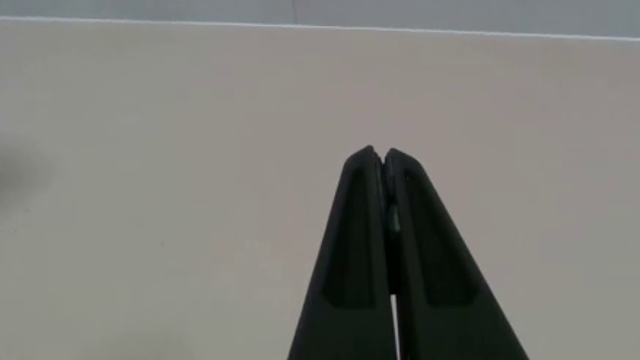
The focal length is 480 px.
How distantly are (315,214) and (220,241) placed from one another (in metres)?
0.080

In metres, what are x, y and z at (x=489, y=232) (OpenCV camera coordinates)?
(0.137, 0.042, 0.377)

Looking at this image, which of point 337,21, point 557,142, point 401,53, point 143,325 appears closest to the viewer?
point 143,325

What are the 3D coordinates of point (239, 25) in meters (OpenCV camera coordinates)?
(-0.111, -0.216, 0.671)

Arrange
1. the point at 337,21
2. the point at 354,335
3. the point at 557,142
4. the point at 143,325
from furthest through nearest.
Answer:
the point at 337,21 → the point at 557,142 → the point at 143,325 → the point at 354,335

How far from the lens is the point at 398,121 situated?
48.8 cm

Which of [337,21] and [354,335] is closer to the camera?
[354,335]

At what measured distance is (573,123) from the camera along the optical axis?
467 millimetres

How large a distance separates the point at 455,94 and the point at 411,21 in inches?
9.76

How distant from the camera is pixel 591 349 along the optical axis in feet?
0.994

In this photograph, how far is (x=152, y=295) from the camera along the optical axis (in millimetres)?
362

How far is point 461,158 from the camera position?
1.448 ft

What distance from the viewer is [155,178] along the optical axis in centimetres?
45.5

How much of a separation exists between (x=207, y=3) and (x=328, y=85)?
1.091ft

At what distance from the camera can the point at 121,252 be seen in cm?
39.4

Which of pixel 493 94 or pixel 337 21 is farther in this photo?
pixel 337 21

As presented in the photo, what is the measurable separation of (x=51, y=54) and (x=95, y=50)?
57 millimetres

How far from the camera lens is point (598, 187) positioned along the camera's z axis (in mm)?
403

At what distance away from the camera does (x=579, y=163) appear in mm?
425

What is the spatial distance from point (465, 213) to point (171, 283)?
24.1cm

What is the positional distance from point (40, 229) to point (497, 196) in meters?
0.395

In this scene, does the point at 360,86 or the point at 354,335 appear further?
the point at 360,86

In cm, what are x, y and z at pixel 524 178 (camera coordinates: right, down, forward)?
(18.3, -0.1, 41.7)
